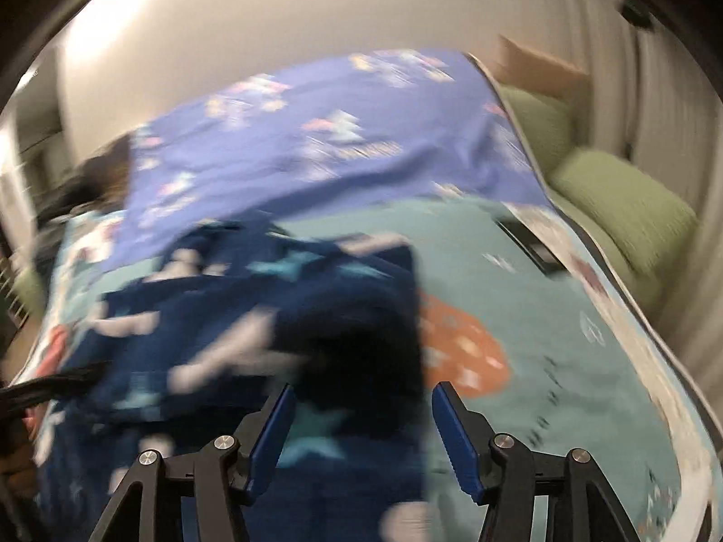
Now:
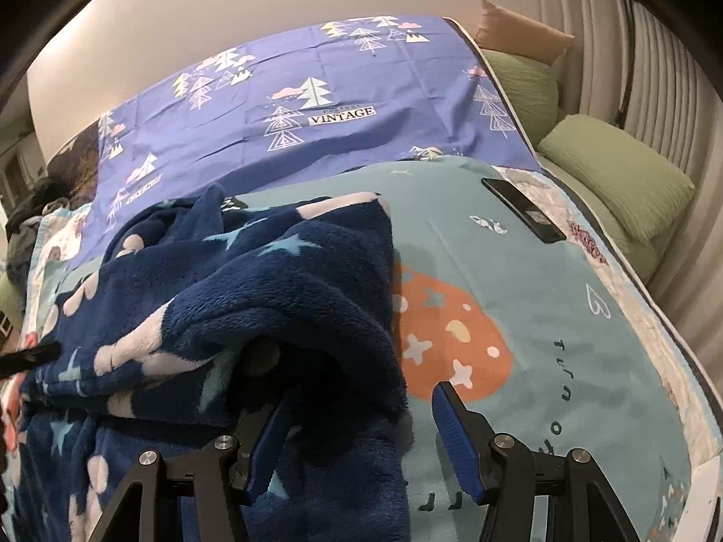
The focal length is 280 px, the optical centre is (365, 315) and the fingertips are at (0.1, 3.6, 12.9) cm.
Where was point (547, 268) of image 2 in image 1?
[548, 299]
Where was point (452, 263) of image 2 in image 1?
[465, 293]
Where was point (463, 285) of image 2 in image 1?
[473, 312]
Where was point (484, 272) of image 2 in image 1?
[492, 301]
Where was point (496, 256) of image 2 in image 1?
[503, 288]
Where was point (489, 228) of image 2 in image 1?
[499, 264]
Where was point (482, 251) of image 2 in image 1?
[492, 283]
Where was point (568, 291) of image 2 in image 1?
[565, 318]
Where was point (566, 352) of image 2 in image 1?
[557, 367]
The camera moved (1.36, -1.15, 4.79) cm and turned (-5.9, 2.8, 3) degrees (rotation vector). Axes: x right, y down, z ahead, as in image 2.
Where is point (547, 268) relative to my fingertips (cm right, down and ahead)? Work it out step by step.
Same point in image 1: (548, 299)
Lens distortion: too large to triangulate
Estimated depth ≈ 24.6 cm
Right of the camera ≈ 19.2 cm
Down from the camera ≈ -4.9 cm
From the fingertips = (right, down, depth) − fingertips = (19.2, -4.9, 24.6) − (0.1, 3.6, 12.9) = (19.1, -8.5, 11.7) cm
If I closed now, would that point be between the fingertips? no
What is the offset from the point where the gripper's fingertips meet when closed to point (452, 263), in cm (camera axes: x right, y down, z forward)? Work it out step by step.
Same point in image 1: (465, 293)
Lens distortion: small
With the camera's turn undone = (465, 293) rotated by (5.9, -2.8, -3) degrees = (449, 259)
Disparity in y = 259 − 263 = -4 px, too small to triangulate
Estimated depth ≈ 22.8 cm
Right of the camera ≈ 7.4 cm
Down from the camera ≈ -4.4 cm
From the fingertips = (right, down, depth) − fingertips = (7.4, -4.4, 22.8) − (0.1, 3.6, 12.9) = (7.3, -8.0, 9.9) cm
If I closed now, would that point be between the fingertips? no
